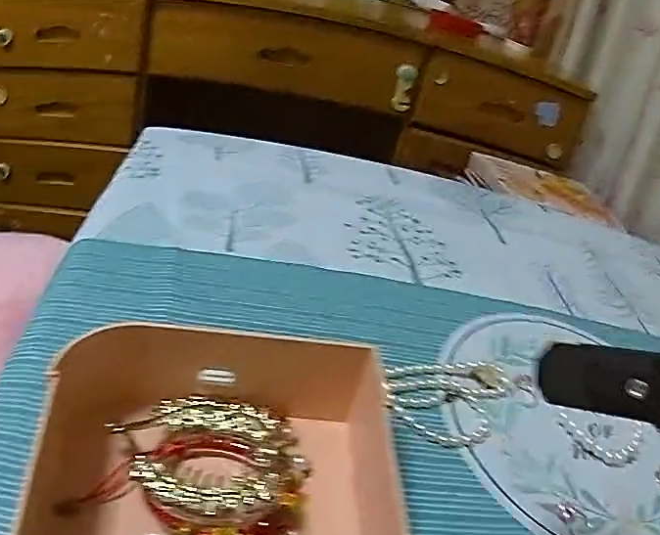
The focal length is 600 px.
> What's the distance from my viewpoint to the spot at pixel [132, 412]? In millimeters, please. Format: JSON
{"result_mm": 245}
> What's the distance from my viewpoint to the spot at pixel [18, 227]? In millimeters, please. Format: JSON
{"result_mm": 1193}
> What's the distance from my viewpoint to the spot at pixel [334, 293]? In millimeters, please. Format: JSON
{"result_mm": 373}
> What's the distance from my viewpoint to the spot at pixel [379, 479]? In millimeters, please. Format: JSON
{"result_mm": 215}
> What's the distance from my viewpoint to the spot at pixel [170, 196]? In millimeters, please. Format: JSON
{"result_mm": 437}
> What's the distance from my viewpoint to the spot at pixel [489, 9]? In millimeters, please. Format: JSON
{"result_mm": 1331}
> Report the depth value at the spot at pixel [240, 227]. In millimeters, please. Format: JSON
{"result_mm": 415}
